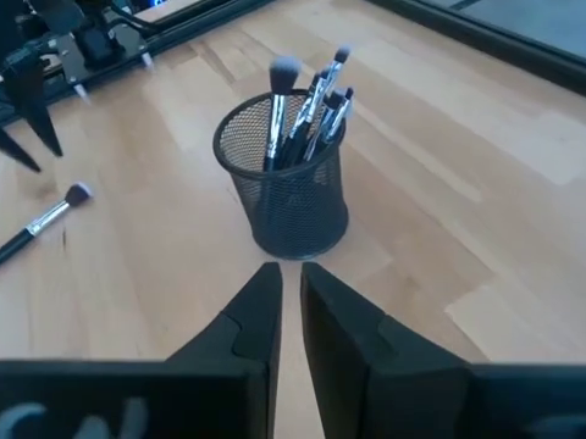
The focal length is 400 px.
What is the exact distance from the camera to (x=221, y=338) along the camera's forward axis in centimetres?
6.3

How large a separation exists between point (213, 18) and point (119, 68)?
0.572 ft

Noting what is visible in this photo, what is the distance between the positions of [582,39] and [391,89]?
2079 millimetres

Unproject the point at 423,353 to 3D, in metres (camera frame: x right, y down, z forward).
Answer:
(0.020, 0.021, 0.063)

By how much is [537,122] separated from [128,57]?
0.546m

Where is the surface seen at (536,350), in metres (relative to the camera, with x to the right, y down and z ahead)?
(0.149, 0.081, 0.257)

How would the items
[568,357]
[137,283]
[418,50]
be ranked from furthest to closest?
[418,50], [137,283], [568,357]

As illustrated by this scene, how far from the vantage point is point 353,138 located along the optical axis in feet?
1.337

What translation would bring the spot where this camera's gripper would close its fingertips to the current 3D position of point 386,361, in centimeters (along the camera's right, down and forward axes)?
(1.4, 0.3, -4.9)

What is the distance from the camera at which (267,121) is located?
1.024ft

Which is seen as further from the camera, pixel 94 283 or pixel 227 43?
pixel 227 43

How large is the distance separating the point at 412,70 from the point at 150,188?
0.322 metres

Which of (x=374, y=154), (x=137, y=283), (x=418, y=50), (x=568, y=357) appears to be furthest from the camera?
(x=418, y=50)

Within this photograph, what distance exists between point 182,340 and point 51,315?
0.134m

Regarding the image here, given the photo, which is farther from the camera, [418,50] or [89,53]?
[89,53]

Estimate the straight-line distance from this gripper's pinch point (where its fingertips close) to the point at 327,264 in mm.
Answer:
212

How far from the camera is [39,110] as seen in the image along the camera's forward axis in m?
0.293

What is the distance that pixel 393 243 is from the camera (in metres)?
0.321

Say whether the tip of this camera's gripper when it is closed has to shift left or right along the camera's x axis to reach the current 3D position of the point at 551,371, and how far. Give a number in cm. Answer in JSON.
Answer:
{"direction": "right", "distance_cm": 2.3}

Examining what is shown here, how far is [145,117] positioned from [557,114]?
45.4 cm

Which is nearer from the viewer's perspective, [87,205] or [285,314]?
[285,314]

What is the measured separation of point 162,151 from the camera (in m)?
0.452

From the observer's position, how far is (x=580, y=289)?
0.277 metres

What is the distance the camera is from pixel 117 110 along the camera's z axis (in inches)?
20.91

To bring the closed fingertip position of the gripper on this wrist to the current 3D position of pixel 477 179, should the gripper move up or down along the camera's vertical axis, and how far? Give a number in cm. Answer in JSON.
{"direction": "up", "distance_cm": 5.1}

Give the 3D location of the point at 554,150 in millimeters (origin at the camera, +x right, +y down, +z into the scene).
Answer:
(221, -58, 354)

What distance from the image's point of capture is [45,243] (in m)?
0.389
